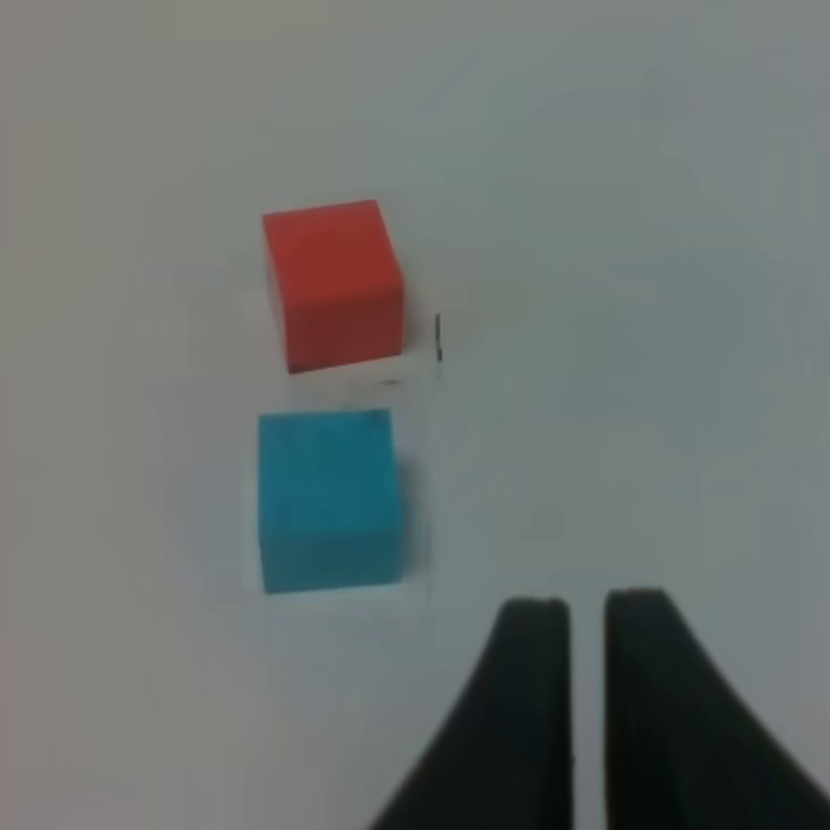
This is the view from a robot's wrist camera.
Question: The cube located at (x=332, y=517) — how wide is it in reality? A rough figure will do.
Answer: about 4 cm

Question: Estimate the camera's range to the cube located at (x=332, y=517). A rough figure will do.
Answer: about 36 cm

